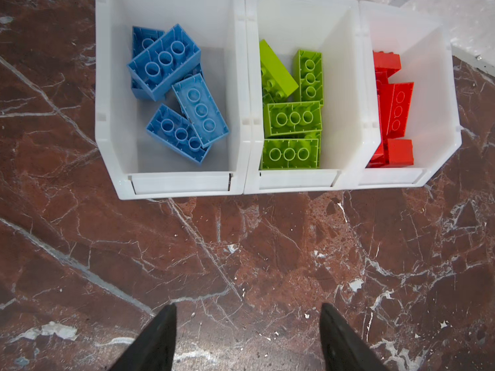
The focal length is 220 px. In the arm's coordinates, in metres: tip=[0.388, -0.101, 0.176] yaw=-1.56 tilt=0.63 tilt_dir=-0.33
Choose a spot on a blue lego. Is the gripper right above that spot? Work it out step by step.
Blue lego: at (199, 108)
Going straight down, the gripper lands at: (211, 257)
Gap right in the picture ≈ -0.017 m
Gap up in the picture ≈ 0.147 m
Picture right, in the arm's axes = (cos(yaw), sin(yaw)) = (cos(-1.56), sin(-1.56)) = (0.011, -1.000)
Picture up, in the arm's axes = (-sin(yaw), cos(yaw)) = (1.000, 0.011)
Move = gap right × picture right + gap up × picture up = -0.017 × (0.011, -1.000) + 0.147 × (1.000, 0.011) = (0.147, 0.019) m
Goal = tip + move = (0.388, -0.101) + (0.147, 0.019) = (0.535, -0.082) m
Distance to move = √(0.147² + 0.019²) = 0.148 m
Lined up (within 0.02 m)? 0.148 ≥ 0.02, so no
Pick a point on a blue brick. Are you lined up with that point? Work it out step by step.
Blue brick: at (166, 61)
Going straight down, the gripper lands at: (211, 257)
Gap right in the picture ≈ -0.051 m
Gap up in the picture ≈ 0.187 m
Picture right, in the arm's axes = (cos(yaw), sin(yaw)) = (cos(-1.56), sin(-1.56)) = (0.011, -1.000)
Picture up, in the arm's axes = (-sin(yaw), cos(yaw)) = (1.000, 0.011)
Move = gap right × picture right + gap up × picture up = -0.051 × (0.011, -1.000) + 0.187 × (1.000, 0.011) = (0.186, 0.053) m
Goal = tip + move = (0.388, -0.101) + (0.186, 0.053) = (0.574, -0.048) m
Distance to move = √(0.186² + 0.053²) = 0.193 m
Lined up (within 0.02 m)? 0.193 ≥ 0.02, so no
